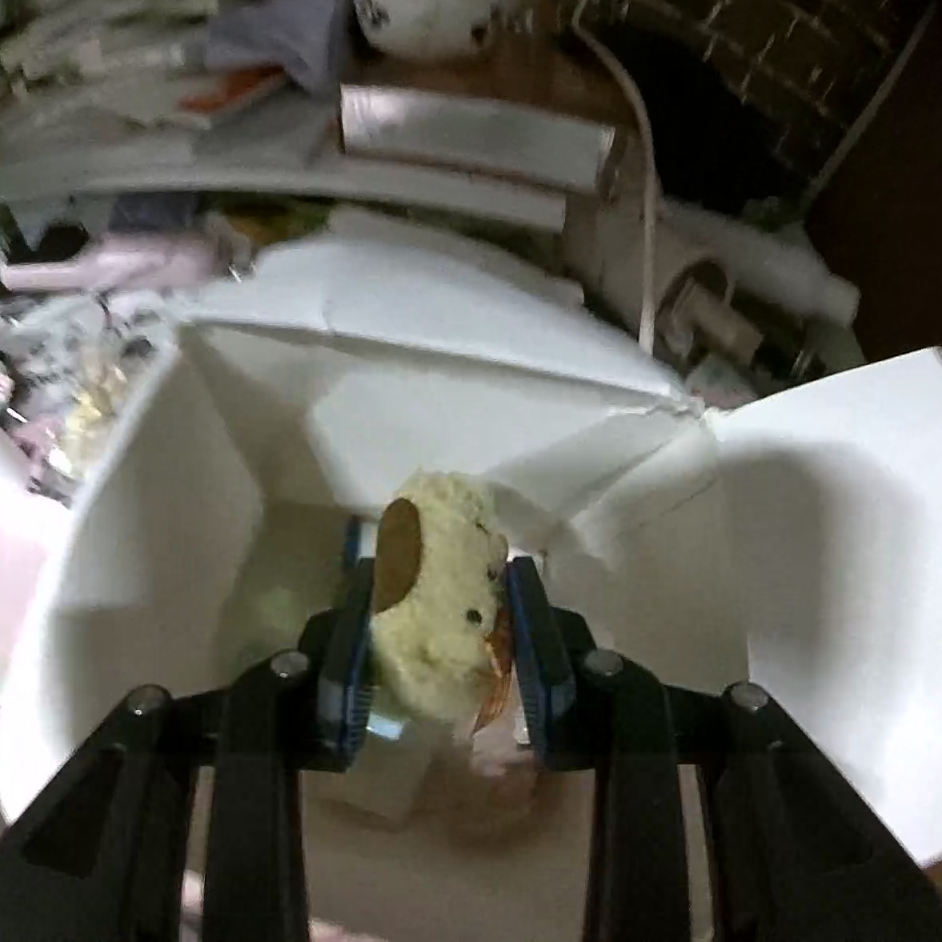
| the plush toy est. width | 1.1 in |
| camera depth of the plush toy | 4.3 in |
